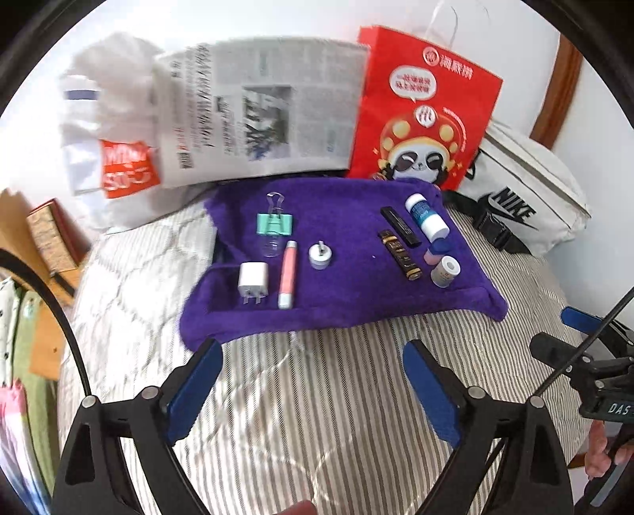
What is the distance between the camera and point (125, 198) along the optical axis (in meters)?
0.241

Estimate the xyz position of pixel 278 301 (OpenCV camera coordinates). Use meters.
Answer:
(-0.036, 0.028, 0.257)

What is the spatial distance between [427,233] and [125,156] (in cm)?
41.2

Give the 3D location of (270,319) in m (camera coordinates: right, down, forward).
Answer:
(-0.038, 0.040, 0.213)

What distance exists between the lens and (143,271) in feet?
0.875

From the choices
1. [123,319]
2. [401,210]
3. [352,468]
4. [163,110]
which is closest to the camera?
[352,468]

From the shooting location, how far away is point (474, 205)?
0.378 meters

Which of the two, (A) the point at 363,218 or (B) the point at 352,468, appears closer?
(B) the point at 352,468

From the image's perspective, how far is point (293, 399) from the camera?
0.673 ft

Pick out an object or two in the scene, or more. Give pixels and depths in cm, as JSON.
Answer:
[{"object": "pink pen", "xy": [287, 274], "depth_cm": 25.9}]

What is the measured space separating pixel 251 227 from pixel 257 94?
18.0 cm

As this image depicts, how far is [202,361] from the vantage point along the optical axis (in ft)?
0.288

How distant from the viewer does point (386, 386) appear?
217mm

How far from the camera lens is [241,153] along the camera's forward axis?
0.274 m

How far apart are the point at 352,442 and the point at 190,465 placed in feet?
0.509

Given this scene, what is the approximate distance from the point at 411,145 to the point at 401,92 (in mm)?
89

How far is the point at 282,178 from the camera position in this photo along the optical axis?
1.073 ft

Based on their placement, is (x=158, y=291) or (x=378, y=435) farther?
(x=158, y=291)
